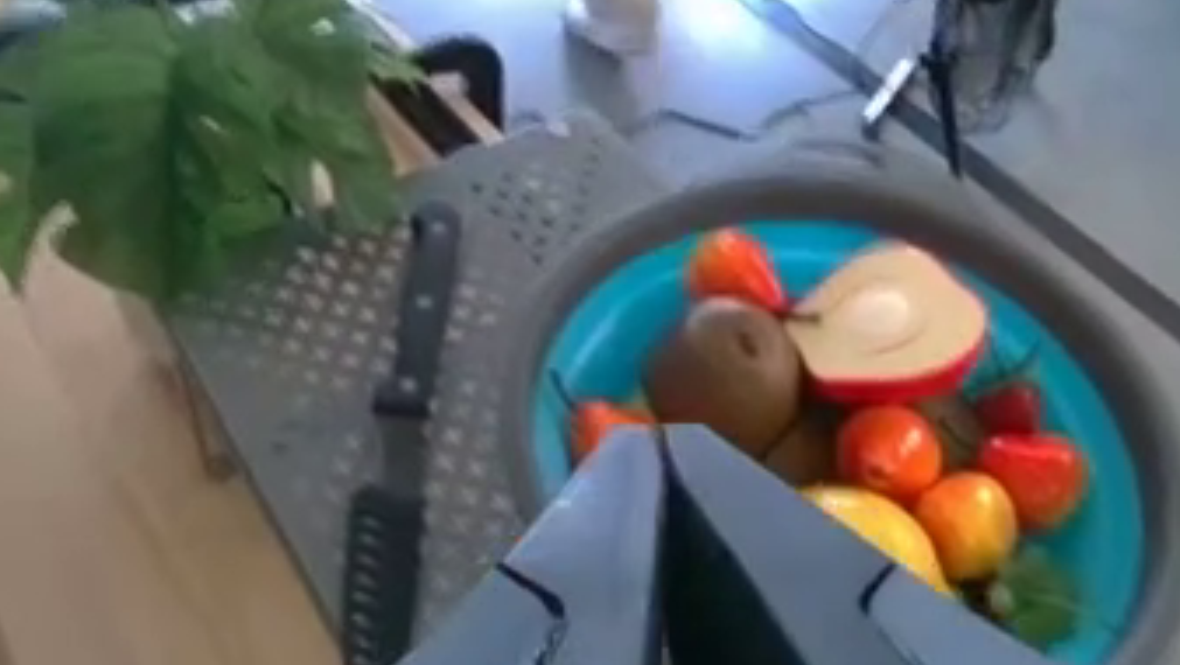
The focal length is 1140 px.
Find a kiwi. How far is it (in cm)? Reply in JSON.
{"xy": [726, 358], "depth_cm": 34.4}
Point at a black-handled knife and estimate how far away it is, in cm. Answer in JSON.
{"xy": [390, 498], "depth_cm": 37.9}
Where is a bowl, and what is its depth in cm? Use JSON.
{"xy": [817, 211], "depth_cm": 39.3}
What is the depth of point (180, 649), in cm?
47.9
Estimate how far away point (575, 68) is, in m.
2.175
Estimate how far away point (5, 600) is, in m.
0.487
